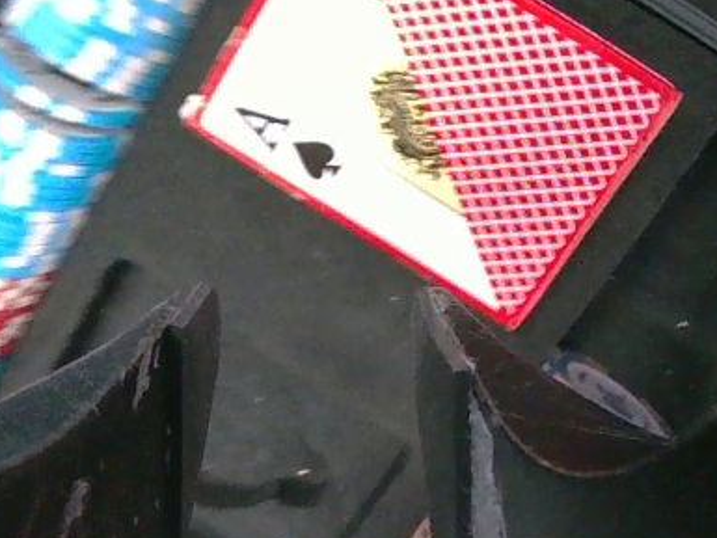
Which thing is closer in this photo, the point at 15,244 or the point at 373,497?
the point at 15,244

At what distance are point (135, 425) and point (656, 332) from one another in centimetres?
15.7

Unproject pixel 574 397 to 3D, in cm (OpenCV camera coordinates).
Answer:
(2.4, 1.4, 9.3)

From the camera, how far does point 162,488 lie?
0.112 metres

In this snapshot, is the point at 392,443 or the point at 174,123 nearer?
the point at 174,123

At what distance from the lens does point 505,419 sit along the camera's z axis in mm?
83

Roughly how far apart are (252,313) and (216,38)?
0.224 feet

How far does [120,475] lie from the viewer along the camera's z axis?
92 millimetres

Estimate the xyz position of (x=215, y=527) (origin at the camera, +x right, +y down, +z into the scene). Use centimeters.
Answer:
(-4.2, 7.4, 23.9)

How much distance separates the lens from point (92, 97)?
0.183 m

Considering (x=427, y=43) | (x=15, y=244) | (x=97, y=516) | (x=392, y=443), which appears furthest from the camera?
(x=392, y=443)

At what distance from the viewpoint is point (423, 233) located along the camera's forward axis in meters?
0.185

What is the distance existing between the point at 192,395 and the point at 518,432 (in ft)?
0.223

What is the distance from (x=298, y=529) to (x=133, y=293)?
0.269 ft

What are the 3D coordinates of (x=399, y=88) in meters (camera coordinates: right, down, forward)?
(0.009, -0.040, 0.177)

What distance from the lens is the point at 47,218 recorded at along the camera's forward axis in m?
0.195

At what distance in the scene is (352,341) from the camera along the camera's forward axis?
203mm

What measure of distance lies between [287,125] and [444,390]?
0.300 ft

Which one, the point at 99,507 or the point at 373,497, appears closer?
the point at 99,507

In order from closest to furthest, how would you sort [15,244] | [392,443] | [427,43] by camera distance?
[427,43], [15,244], [392,443]

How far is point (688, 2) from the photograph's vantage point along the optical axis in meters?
0.171

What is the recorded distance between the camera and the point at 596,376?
0.212 m

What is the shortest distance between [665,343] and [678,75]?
7.4 cm
